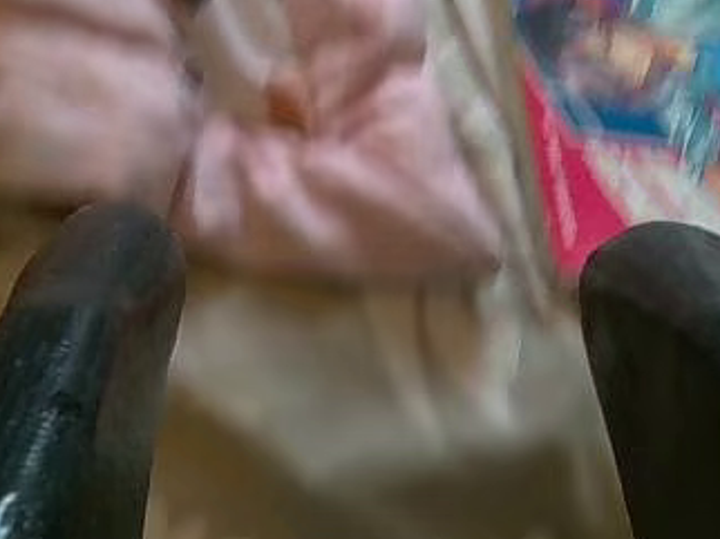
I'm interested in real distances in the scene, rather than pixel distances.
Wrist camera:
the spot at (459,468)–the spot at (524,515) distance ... 28 millimetres
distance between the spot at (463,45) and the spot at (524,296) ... 96 millimetres
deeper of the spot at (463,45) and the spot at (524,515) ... the spot at (463,45)
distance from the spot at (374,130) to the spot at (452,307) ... 58 millimetres
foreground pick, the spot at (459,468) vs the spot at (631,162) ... the spot at (459,468)
